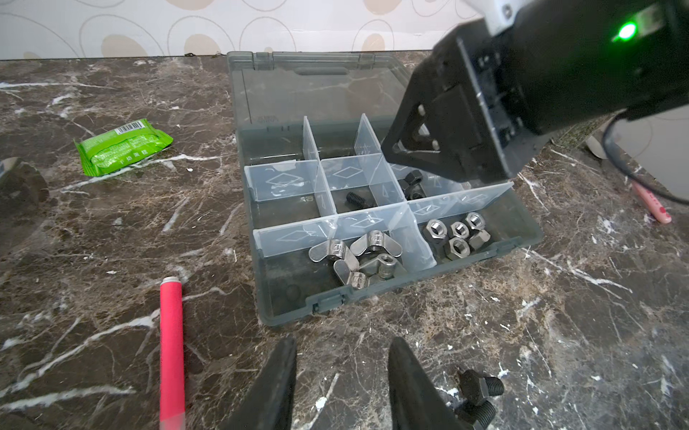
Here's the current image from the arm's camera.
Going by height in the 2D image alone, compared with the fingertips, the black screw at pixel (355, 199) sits higher.
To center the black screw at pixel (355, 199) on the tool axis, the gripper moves 1.9cm to the right and 2.9cm down.
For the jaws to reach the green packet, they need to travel 22.6cm to the left, 3.5cm up and 21.4cm forward.
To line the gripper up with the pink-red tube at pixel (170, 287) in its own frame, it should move 14.5cm to the left and 5.8cm down.
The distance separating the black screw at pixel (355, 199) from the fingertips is 20.9cm.
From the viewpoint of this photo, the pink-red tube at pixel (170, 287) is 20.7cm away.
